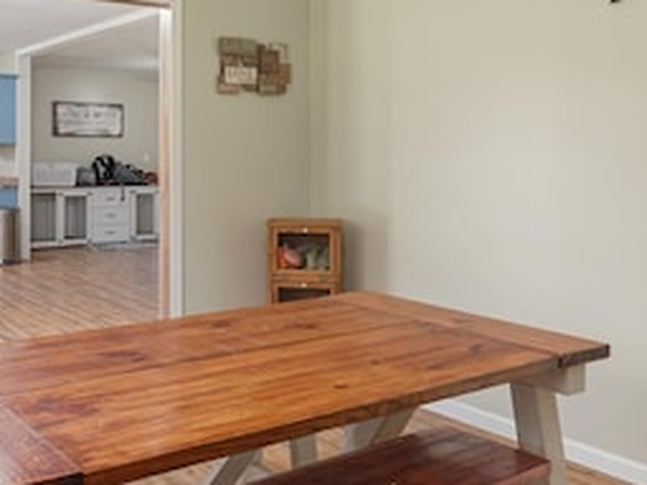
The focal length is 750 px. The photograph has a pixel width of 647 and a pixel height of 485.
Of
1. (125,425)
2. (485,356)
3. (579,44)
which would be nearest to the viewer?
(125,425)

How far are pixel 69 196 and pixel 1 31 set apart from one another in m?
2.76

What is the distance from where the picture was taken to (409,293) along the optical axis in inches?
146

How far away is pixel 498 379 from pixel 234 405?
0.67 m

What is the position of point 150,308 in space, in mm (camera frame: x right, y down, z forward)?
(-1316, 491, 5547)

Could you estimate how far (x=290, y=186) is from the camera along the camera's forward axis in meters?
4.04

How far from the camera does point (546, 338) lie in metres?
2.13

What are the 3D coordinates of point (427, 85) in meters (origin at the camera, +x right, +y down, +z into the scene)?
(0.46, -0.74, 3.56)

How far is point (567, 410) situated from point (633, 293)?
546 millimetres

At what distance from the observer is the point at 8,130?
7.55m

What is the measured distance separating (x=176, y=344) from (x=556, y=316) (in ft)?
6.02

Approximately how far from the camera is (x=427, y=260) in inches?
143

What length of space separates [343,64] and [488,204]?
1103 mm

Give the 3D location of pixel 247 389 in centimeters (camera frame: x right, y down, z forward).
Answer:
(-16, 30, 155)

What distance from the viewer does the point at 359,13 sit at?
12.6 feet

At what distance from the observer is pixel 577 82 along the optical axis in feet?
10.1

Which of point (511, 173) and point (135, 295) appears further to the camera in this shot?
point (135, 295)

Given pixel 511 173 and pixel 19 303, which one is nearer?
pixel 511 173

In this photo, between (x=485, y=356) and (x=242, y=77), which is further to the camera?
(x=242, y=77)

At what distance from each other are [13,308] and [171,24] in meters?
2.92

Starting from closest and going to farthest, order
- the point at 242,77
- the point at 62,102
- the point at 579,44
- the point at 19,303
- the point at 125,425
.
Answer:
the point at 125,425, the point at 579,44, the point at 242,77, the point at 19,303, the point at 62,102

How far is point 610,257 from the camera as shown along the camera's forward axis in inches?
119

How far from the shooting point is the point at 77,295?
234 inches
